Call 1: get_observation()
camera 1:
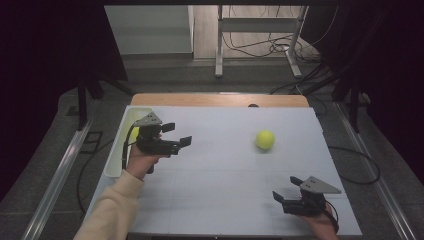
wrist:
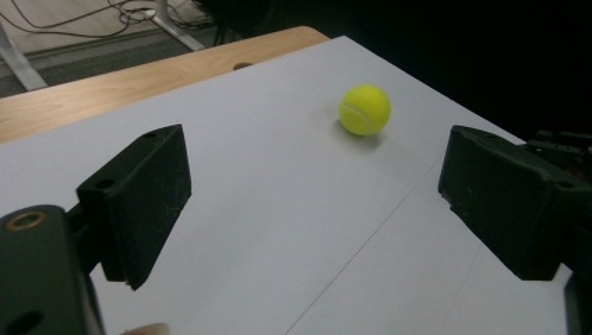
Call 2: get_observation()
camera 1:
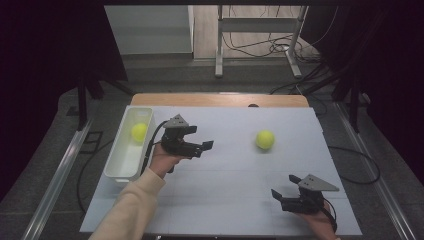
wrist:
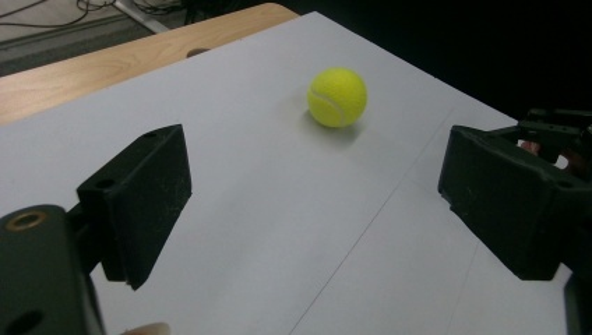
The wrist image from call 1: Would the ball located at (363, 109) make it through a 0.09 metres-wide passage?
Yep.
